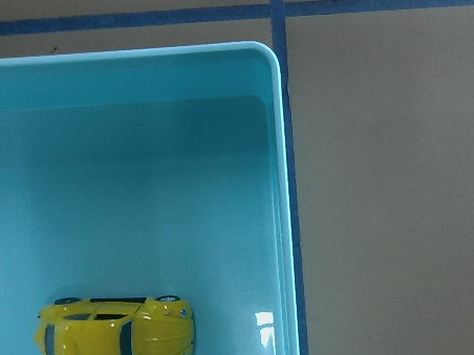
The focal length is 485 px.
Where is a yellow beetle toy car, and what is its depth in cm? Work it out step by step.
Position in the image: (117, 335)
Edge pixels: (35, 338), (194, 333)
Size in the image = √((194 − 35)² + (338 − 333)²) = 159 px
Actual size ≈ 10.4 cm
Distance from the camera = focal length × actual size ÷ size in the image = 485 × 10.4 ÷ 159 = 31.7 cm
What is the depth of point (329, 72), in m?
0.351
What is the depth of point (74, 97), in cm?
32.4
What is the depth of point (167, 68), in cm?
27.0
